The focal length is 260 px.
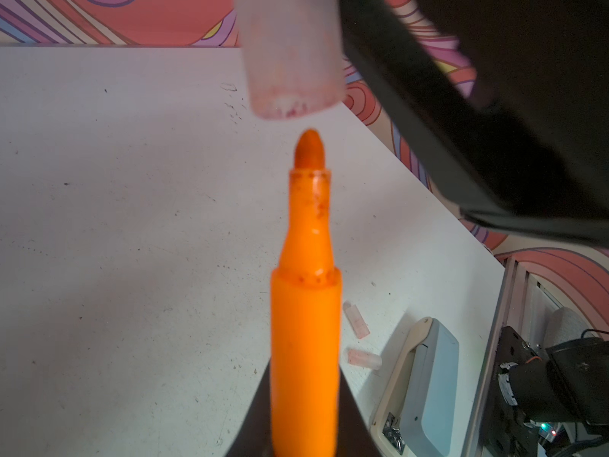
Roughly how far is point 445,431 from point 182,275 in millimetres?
282

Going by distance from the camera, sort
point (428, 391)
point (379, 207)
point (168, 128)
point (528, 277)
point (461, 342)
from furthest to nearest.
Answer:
point (528, 277), point (379, 207), point (461, 342), point (168, 128), point (428, 391)

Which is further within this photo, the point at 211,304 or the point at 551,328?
the point at 551,328

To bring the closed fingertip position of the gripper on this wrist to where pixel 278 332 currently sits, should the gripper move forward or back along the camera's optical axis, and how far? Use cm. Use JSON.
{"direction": "back", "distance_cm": 4.1}

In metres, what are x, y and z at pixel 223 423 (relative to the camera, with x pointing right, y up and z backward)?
(-0.069, -0.155, -0.219)

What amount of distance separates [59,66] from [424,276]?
1.960ft

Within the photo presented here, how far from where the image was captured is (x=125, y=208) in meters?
0.28

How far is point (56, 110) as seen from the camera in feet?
0.98

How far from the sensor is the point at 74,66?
1.125 ft

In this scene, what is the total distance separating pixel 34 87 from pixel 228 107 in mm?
239

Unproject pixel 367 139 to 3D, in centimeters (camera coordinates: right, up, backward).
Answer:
(14.2, 18.7, -57.6)

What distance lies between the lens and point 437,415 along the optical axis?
237mm

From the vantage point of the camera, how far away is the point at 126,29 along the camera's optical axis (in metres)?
0.42

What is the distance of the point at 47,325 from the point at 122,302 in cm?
5.0

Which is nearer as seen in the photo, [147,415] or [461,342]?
[147,415]

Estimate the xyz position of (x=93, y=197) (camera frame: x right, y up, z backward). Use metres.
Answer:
(-0.223, 0.031, -0.267)

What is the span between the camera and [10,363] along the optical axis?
0.18 metres

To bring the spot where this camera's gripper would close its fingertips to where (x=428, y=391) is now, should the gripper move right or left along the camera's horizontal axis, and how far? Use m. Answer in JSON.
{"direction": "right", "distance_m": 0.120}

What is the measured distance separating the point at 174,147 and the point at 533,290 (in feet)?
2.35

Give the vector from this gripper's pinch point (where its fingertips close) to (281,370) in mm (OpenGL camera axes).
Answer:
(-3, 22, 41)

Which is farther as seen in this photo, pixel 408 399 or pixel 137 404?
pixel 408 399

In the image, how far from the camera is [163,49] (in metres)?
0.44

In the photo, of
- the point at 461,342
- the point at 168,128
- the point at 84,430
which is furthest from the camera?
the point at 461,342

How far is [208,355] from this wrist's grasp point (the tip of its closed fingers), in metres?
0.18

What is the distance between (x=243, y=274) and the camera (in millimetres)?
293

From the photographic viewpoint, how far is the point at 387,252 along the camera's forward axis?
413 mm

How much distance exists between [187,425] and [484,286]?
50.3 cm
